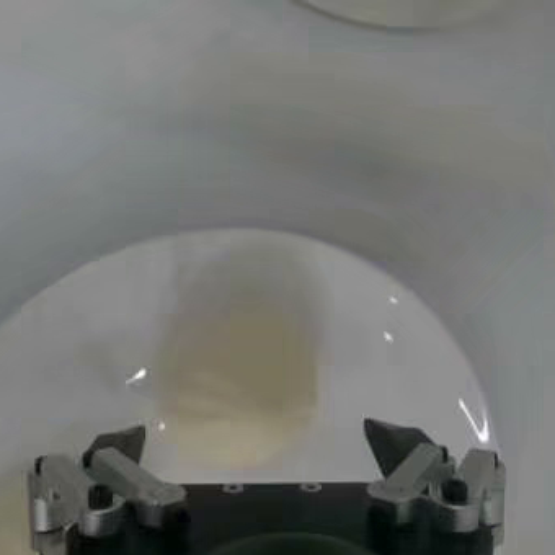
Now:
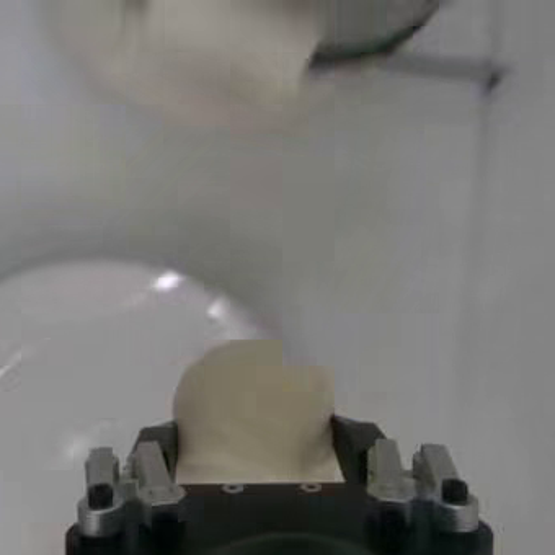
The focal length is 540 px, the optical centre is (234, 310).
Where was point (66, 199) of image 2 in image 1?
[168, 136]
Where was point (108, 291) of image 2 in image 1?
[235, 275]
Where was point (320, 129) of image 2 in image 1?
[527, 27]
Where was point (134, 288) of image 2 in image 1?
[273, 270]
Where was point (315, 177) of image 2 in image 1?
[518, 99]
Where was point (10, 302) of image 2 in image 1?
[93, 296]
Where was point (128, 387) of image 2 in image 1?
[260, 415]
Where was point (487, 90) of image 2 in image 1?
out of view
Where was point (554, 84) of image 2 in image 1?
out of view
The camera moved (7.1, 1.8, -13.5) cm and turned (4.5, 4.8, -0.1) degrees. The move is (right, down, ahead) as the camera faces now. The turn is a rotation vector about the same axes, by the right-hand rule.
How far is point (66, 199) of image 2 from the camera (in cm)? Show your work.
Match in image 1: (168, 136)
Lens distortion: small
Without the rotation = (168, 136) rotated by (-4.5, -4.8, 0.1) degrees = (124, 180)
Disparity in x = 124 - 66 = 58 px
Pixels from centre = 124 - 234 = -110 px
Depth = (focal length × move right - pixels from centre × move ahead) / disparity = (540 × 7.1 - (-110) × (-13.5)) / 58 = (3834 - 1485) / 58 = 2349 / 58 = 40.5 cm
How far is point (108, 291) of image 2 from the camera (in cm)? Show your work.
Match in image 1: (235, 275)
Lens distortion: small
Without the rotation = (235, 275) rotated by (-4.5, -4.8, 0.1) degrees = (190, 317)
Disparity in x = 190 - 108 = 82 px
Pixels from centre = 190 - 234 = -44 px
Depth = (focal length × move right - pixels from centre × move ahead) / disparity = (540 × 7.1 - (-44) × (-13.5)) / 82 = (3834 - 594) / 82 = 3240 / 82 = 39.5 cm
